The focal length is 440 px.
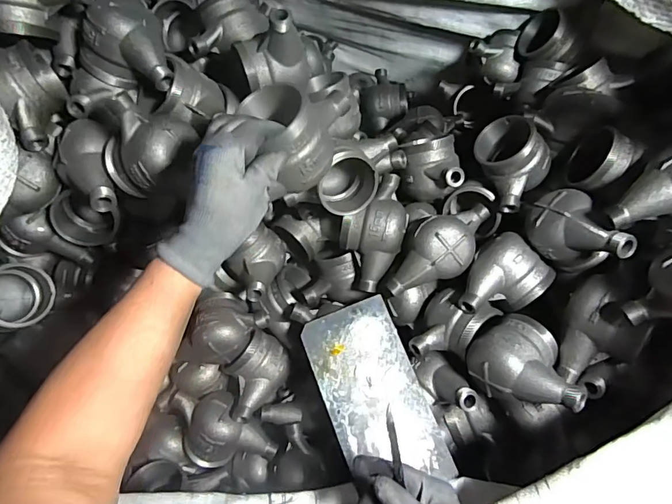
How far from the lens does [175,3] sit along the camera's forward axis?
2.215 ft

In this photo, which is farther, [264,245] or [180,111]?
[264,245]

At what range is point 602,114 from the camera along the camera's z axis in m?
0.562

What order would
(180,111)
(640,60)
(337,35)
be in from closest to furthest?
(180,111) < (640,60) < (337,35)

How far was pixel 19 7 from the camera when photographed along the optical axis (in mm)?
478

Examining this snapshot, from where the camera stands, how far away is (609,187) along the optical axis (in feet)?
1.676

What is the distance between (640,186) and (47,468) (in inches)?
22.37

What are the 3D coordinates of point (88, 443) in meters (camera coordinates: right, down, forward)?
(-0.172, 0.133, 0.309)

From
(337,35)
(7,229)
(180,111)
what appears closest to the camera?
(180,111)

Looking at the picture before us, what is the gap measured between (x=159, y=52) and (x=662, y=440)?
2.098ft

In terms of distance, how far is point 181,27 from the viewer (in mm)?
718

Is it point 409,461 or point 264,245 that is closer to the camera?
point 409,461

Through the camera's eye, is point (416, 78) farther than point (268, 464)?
Yes

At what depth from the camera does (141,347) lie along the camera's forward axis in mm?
330

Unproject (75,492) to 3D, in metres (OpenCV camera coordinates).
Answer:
(-0.172, 0.159, 0.293)

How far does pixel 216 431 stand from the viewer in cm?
60.9

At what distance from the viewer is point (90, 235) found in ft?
2.005

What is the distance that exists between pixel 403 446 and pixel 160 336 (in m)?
0.350

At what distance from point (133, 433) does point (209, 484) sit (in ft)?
1.130

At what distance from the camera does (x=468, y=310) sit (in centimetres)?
54.0

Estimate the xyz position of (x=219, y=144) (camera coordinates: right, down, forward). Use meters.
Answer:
(-0.090, -0.083, 0.344)

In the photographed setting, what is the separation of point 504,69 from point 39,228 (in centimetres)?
74.2

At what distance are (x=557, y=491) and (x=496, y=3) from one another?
67.5 cm
